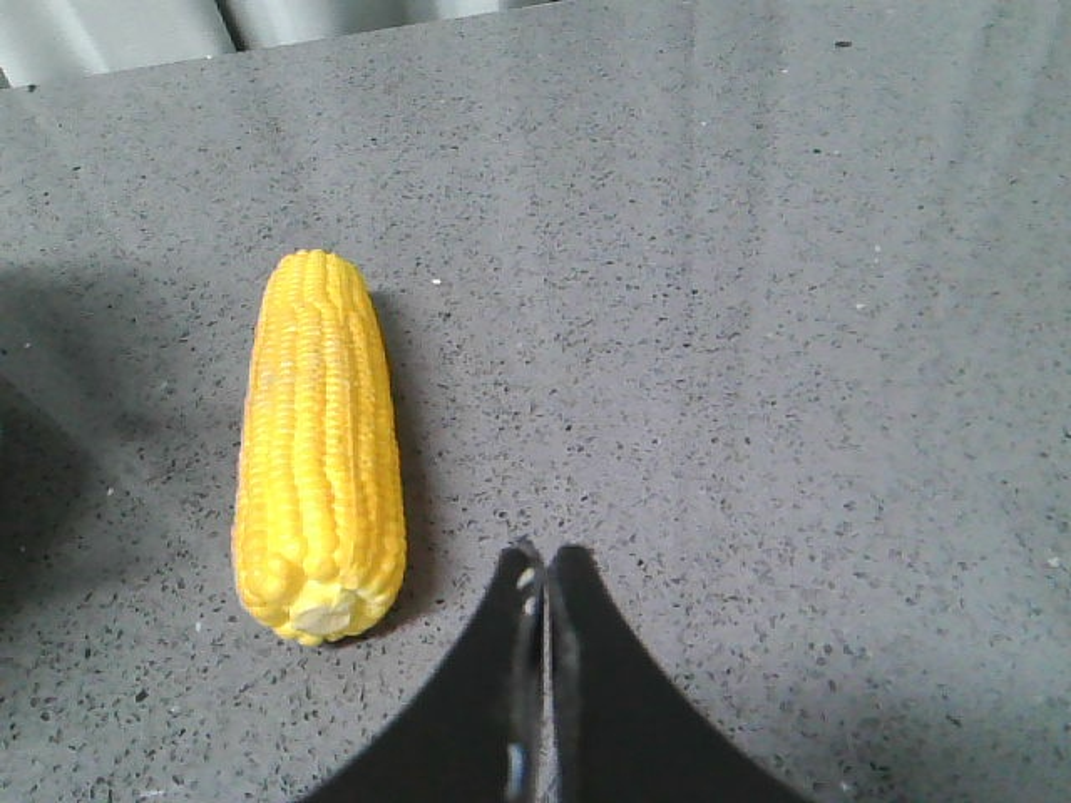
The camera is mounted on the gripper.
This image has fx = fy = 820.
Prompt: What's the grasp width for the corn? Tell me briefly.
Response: 4.8 centimeters, roughly.

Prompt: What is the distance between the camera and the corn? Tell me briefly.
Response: 22.8 centimeters, roughly.

